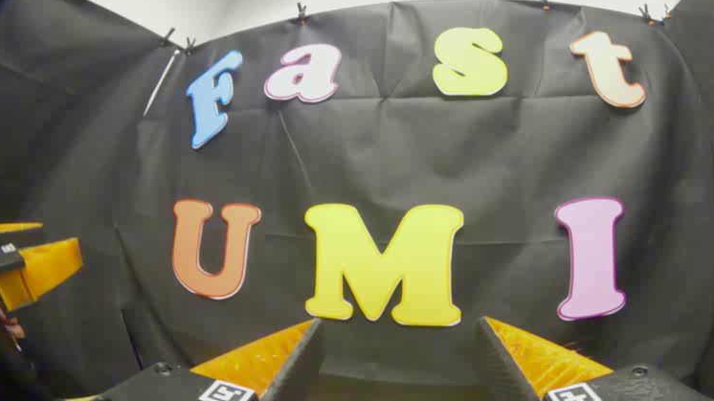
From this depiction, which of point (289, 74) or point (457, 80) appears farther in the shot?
point (289, 74)

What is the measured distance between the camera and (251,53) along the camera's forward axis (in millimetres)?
902

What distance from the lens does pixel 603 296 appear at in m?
0.484

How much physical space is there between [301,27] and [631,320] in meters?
1.344

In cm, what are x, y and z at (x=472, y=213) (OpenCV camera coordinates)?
(24.6, 3.4, 62.7)

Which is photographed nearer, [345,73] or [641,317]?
[641,317]

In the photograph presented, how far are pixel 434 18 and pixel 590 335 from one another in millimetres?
1050

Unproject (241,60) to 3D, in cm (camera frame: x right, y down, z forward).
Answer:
(-41.3, -52.7, 90.4)

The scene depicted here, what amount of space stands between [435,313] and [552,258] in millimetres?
287

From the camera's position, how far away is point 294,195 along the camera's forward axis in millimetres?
740

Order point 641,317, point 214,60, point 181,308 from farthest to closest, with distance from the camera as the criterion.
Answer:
point 214,60 → point 181,308 → point 641,317

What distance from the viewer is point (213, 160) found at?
836 mm

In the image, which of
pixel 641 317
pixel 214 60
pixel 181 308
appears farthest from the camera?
pixel 214 60

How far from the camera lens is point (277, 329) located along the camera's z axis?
676 millimetres

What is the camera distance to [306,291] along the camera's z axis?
0.688 m

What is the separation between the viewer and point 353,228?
2.256 ft

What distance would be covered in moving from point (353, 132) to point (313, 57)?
315 mm

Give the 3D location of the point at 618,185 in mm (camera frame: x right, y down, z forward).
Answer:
(603, -33, 526)

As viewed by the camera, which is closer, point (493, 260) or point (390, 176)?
point (493, 260)

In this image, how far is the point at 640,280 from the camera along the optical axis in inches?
18.37

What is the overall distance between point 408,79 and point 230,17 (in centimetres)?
182.1

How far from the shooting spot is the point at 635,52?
53.6 cm

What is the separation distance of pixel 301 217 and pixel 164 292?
0.527m
